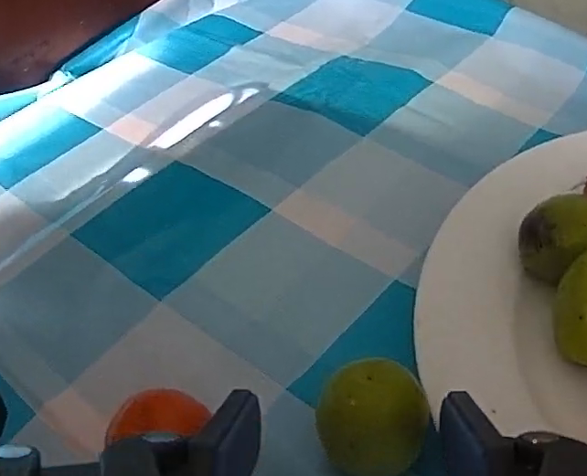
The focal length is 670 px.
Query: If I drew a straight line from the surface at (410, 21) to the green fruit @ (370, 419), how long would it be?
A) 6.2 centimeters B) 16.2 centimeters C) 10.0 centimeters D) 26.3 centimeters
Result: D) 26.3 centimeters
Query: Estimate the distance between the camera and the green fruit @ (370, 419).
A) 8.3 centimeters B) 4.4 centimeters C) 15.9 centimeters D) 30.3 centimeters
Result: C) 15.9 centimeters
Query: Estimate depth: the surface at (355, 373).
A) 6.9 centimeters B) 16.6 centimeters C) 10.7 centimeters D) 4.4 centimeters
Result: B) 16.6 centimeters
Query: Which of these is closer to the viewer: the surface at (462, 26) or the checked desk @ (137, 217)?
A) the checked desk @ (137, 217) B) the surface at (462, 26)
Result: A) the checked desk @ (137, 217)
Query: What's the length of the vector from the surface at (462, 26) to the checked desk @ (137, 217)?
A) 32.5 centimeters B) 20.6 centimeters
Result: B) 20.6 centimeters
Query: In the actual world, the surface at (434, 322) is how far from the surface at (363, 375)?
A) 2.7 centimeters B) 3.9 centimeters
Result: B) 3.9 centimeters
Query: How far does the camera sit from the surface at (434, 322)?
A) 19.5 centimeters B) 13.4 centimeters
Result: A) 19.5 centimeters
